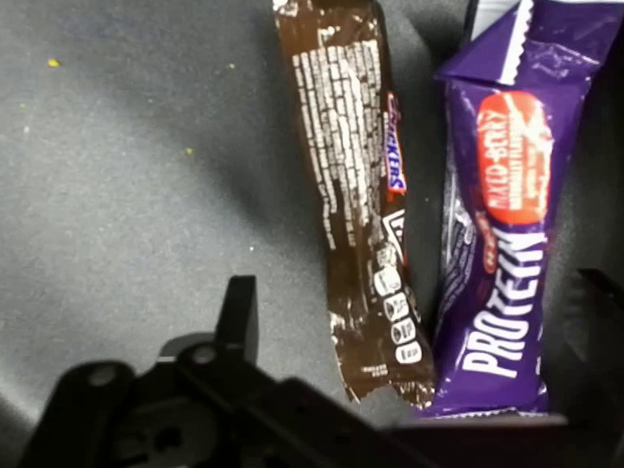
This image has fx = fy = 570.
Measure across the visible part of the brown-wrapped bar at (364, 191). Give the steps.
Actual span ≈ 2.6 cm
Opposite edges: (321, 199), (405, 185)
Span in the image = √((405 − 321)² + (199 − 185)²) = 85 px
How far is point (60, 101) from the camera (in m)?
0.181
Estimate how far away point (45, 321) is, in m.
0.200
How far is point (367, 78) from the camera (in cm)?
16.0
